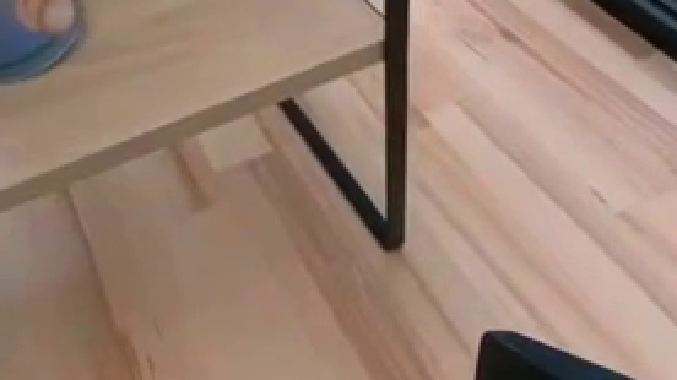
From where this photo was taken, how far away is the surface at (589,60)? 568 mm.
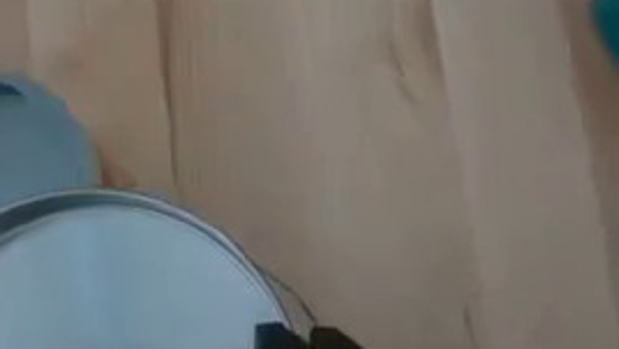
From where this photo was taken, how far away is the surface at (109,213)? 112 mm.
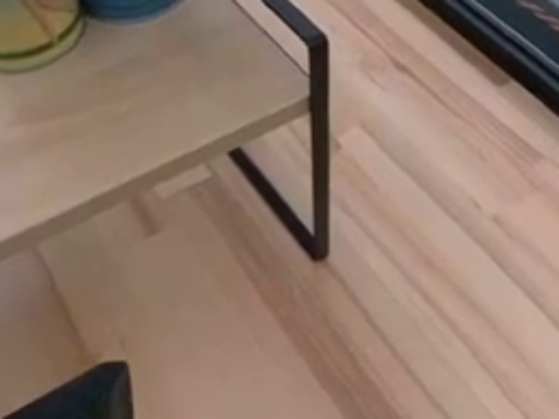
From where this photo was taken, how far away is the surface at (350,254)? 480 mm.
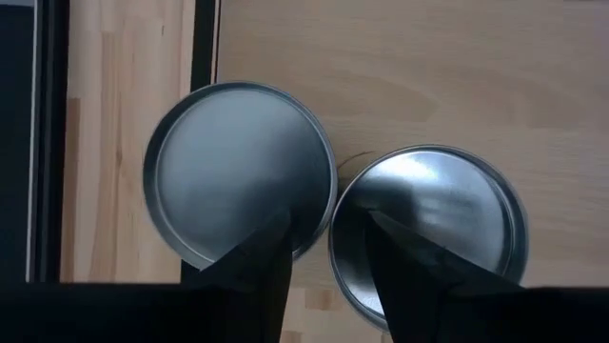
From where this photo was taken, how far away is the surface at (127,135)? 351 mm.
